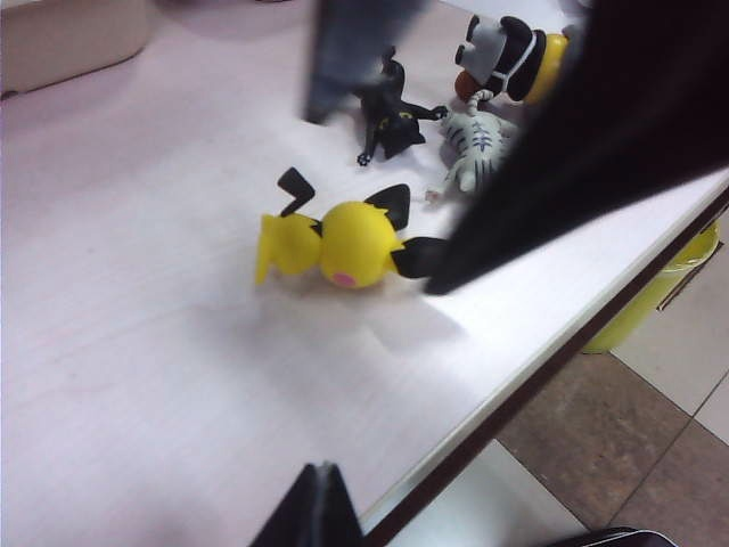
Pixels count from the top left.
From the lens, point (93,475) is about fifteen centimetres away.
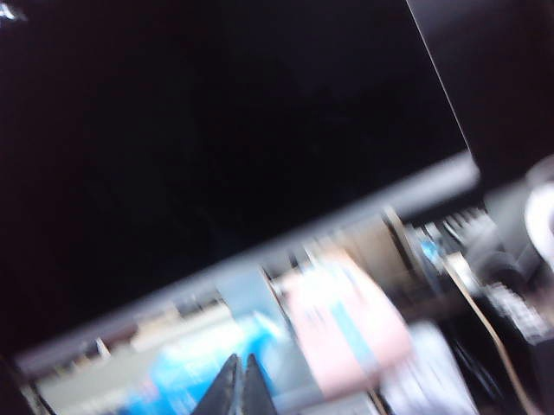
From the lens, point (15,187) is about forty-eight centimetres away.
